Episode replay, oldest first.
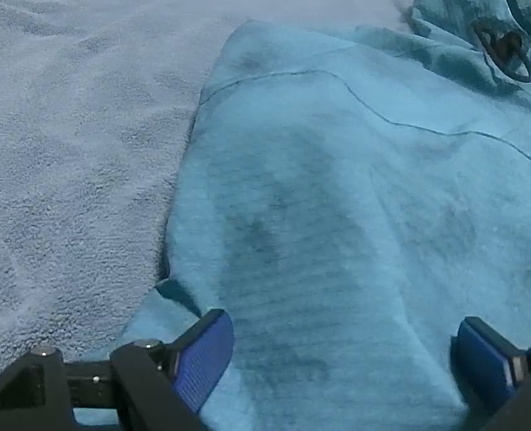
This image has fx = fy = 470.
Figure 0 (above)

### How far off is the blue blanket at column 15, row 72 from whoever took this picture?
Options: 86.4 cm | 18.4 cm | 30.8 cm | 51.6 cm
30.8 cm

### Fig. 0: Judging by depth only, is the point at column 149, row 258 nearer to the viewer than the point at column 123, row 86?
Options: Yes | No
Yes

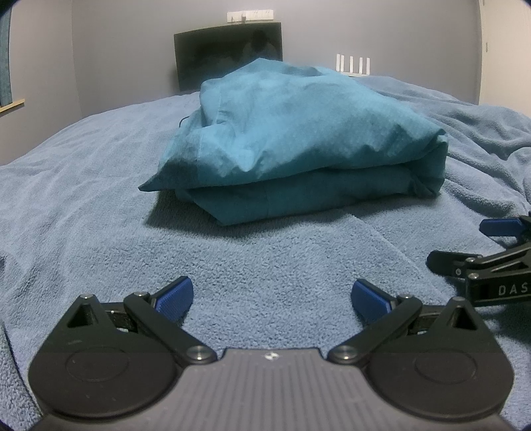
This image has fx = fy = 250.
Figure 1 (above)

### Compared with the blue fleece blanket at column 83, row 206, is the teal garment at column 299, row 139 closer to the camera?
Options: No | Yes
Yes

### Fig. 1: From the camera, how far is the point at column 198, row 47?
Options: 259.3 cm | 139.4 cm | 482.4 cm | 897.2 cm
139.4 cm

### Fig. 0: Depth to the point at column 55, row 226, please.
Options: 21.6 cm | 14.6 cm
21.6 cm

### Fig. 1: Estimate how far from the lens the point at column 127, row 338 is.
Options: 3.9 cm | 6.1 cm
6.1 cm

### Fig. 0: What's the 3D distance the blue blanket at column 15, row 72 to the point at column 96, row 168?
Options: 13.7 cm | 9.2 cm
13.7 cm

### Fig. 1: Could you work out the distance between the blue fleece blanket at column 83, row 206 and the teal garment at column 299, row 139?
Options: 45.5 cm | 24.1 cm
24.1 cm

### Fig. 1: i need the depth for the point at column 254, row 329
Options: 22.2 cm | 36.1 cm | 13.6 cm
13.6 cm

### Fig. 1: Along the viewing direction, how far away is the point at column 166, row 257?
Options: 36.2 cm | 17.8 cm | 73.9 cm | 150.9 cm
17.8 cm

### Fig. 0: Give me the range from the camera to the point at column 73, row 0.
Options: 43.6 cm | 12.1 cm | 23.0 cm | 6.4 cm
43.6 cm

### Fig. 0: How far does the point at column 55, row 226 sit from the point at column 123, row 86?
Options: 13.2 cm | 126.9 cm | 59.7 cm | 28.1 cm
13.2 cm

